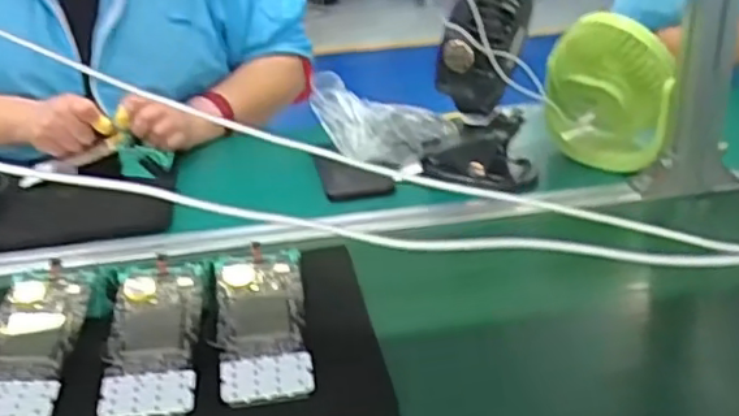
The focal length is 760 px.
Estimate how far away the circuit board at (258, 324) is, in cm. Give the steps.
Edges: (254, 243), (273, 402)
Real size ≈ 12.6 cm
Size in the image = √((273 - 254)² + (402 - 243)²) = 160 px
Distance = focal length × real size / size in the image = 760 × 12.6 / 160 = 59.9 cm
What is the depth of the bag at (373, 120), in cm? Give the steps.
Edges: (314, 75), (457, 132)
Real size ≈ 18.5 cm
Size in the image = √((457 - 314)² + (132 - 75)²) = 154 px
Distance = focal length × real size / size in the image = 760 × 18.5 / 154 = 91.3 cm
